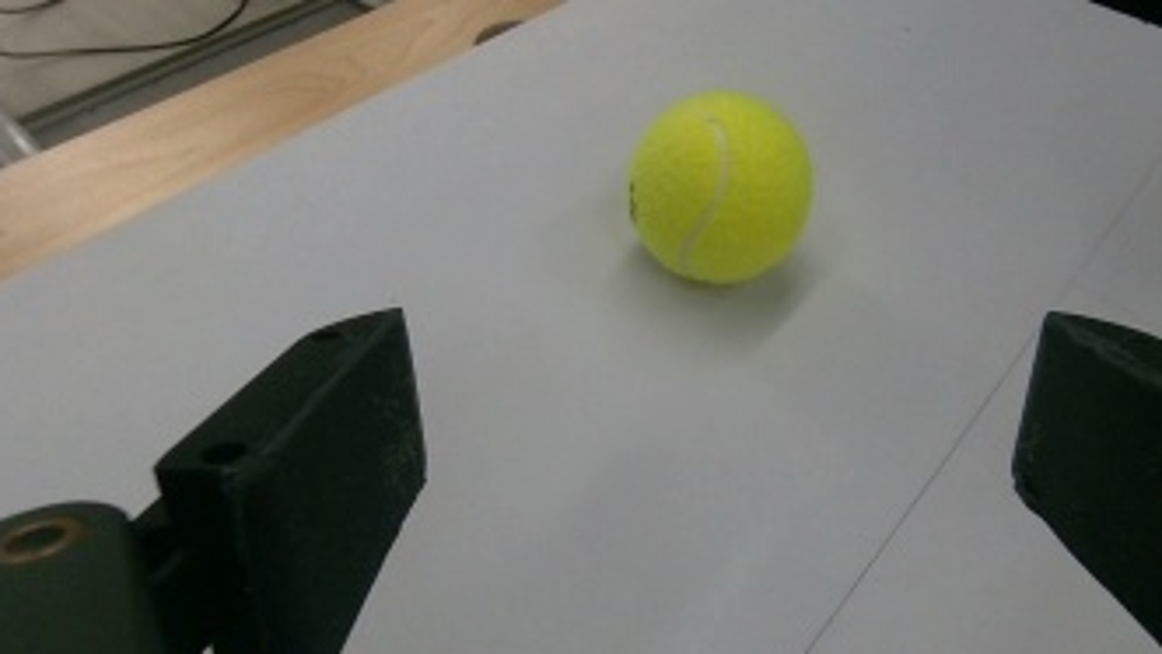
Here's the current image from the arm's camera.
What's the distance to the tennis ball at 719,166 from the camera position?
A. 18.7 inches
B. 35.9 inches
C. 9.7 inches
C. 9.7 inches
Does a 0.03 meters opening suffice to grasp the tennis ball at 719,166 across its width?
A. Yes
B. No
B. No
